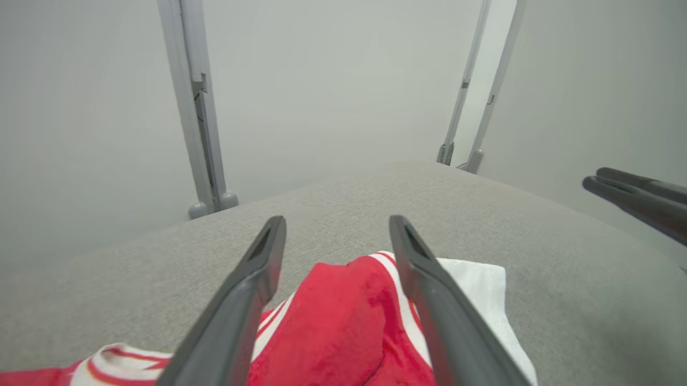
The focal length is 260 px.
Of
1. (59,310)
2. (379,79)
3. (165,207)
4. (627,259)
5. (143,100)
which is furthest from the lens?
(379,79)

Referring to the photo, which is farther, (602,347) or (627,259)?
(627,259)

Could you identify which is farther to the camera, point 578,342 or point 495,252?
point 495,252

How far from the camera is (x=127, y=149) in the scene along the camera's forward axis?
1.510ft

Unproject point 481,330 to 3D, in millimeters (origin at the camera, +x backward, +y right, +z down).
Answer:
(-61, 32, 29)

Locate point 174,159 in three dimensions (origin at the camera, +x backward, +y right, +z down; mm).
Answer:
(-520, -344, -92)

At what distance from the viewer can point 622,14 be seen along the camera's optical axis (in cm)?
57.0

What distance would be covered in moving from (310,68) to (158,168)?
0.403m

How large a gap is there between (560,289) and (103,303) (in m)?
0.447

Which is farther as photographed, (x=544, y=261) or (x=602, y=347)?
(x=544, y=261)

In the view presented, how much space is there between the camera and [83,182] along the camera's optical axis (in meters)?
0.435

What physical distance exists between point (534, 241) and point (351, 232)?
0.269 meters

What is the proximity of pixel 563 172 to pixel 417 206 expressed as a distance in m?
0.628

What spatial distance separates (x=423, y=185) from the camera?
51.0cm

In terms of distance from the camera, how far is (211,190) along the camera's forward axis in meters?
0.622

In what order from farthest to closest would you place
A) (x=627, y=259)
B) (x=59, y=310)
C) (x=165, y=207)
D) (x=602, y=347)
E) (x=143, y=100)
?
(x=165, y=207) → (x=143, y=100) → (x=627, y=259) → (x=602, y=347) → (x=59, y=310)

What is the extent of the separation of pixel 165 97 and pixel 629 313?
74.0 cm

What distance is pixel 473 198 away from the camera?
0.482 meters

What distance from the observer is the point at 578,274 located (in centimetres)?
32.1

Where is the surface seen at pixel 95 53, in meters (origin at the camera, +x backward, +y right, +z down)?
(-0.379, -0.385, -0.234)

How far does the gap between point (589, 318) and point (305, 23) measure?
0.699 m

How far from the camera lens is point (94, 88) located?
396 mm

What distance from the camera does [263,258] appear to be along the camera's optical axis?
0.082 meters
